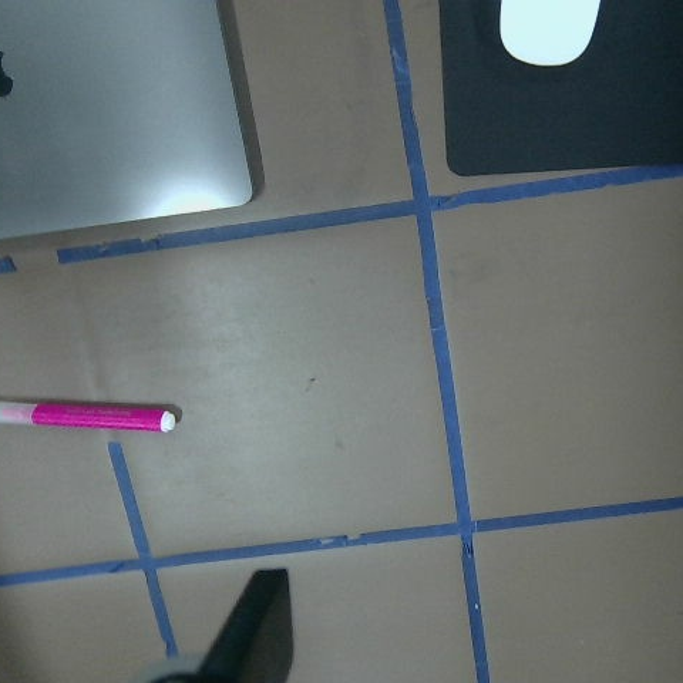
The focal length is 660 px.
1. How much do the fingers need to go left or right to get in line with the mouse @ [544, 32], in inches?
Right: 2 inches
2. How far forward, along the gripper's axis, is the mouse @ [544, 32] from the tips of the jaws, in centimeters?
~27 centimeters
